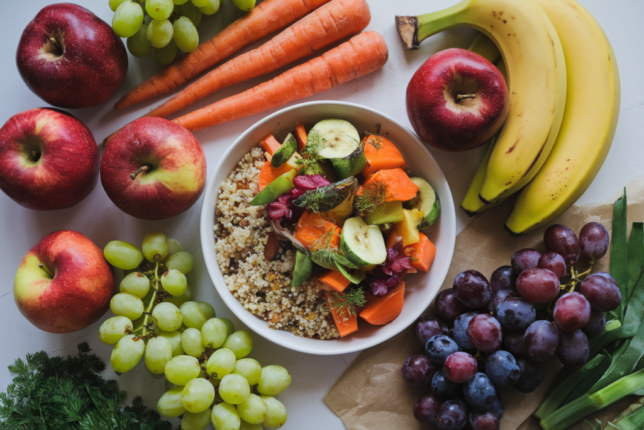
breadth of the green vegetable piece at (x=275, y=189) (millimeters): 11
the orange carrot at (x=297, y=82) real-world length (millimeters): 173
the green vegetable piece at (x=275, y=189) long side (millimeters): 39
